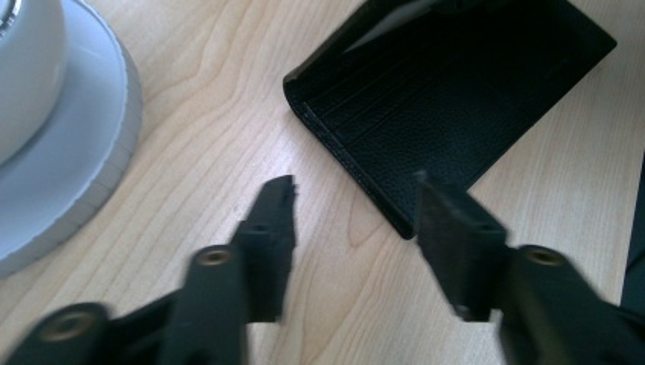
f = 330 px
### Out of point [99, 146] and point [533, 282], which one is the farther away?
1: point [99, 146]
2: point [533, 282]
1

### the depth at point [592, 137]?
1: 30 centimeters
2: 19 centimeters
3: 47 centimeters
2

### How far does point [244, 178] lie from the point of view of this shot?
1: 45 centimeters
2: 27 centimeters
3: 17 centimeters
3

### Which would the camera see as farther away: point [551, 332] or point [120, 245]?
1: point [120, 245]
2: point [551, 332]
1

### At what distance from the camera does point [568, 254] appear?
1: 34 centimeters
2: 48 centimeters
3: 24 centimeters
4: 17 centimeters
4

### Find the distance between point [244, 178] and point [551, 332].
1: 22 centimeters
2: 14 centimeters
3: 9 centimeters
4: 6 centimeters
2

